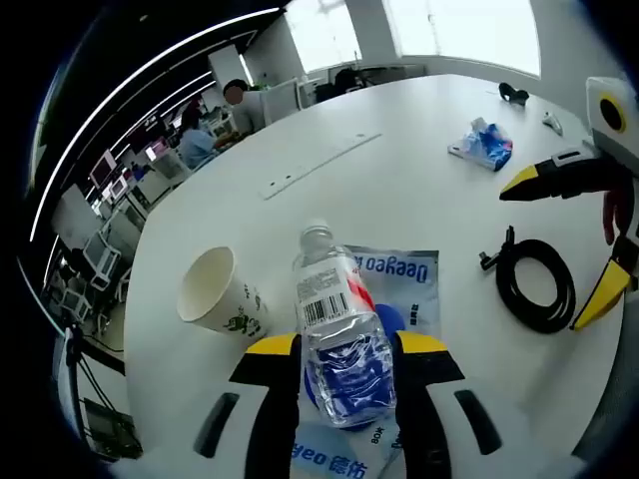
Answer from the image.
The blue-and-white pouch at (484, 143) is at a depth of 274 millimetres.
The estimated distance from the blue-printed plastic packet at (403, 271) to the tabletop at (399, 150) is 273 millimetres.
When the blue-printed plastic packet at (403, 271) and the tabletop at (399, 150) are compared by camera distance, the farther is the tabletop.
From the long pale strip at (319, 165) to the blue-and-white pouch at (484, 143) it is 313 millimetres.
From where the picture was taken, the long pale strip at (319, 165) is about 385 millimetres away.
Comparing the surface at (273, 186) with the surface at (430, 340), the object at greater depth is the surface at (273, 186).
